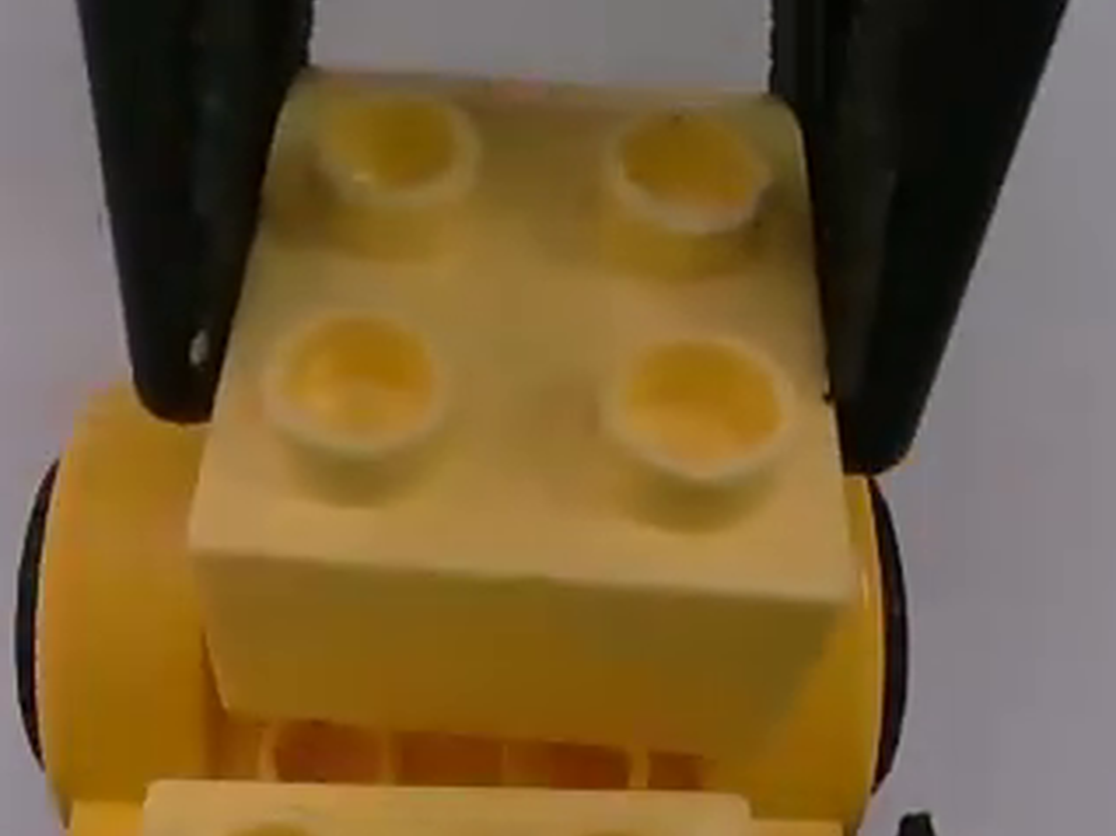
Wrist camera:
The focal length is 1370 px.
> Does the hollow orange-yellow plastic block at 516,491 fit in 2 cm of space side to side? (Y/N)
N
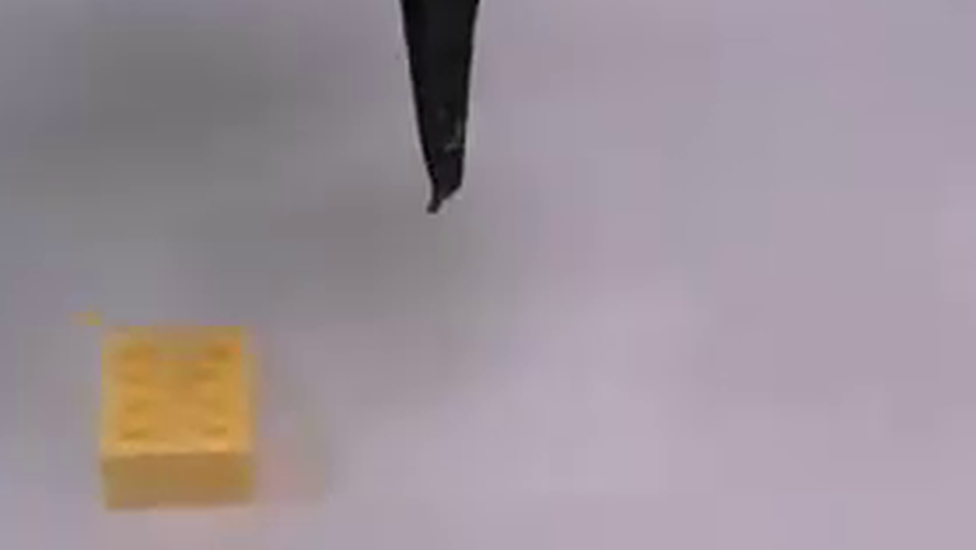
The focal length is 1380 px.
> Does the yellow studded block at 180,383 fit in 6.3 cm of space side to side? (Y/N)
Y
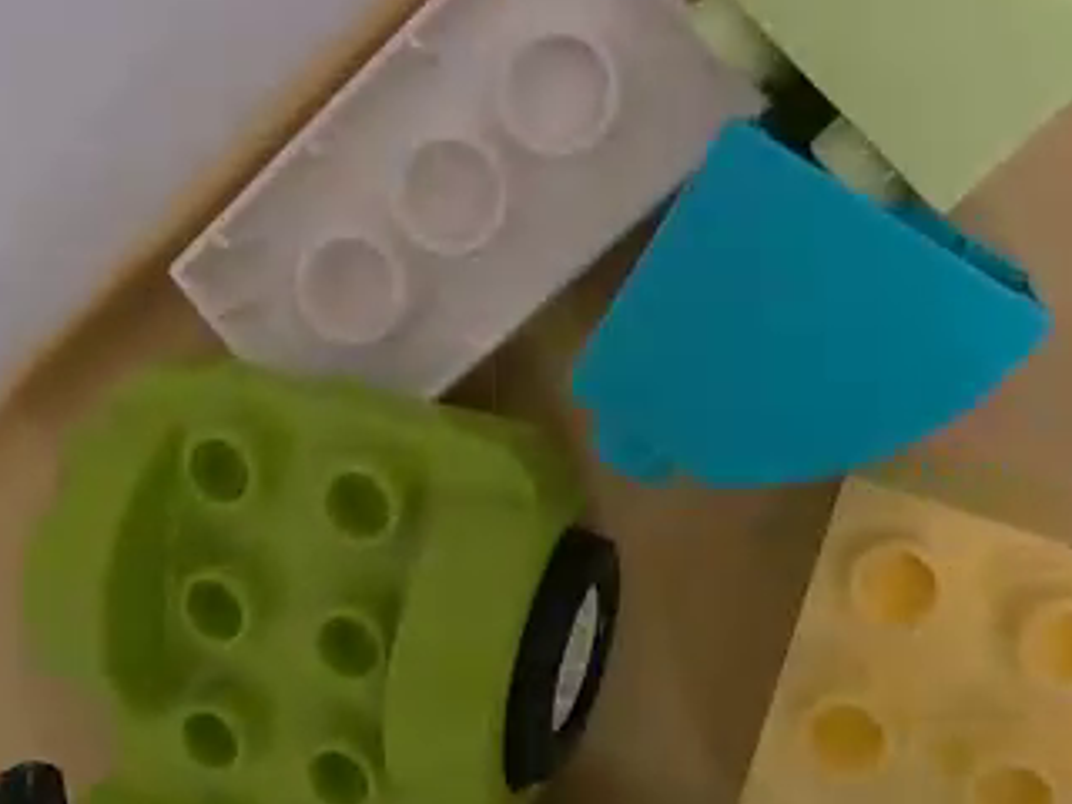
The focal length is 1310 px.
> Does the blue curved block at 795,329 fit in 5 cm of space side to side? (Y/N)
Y
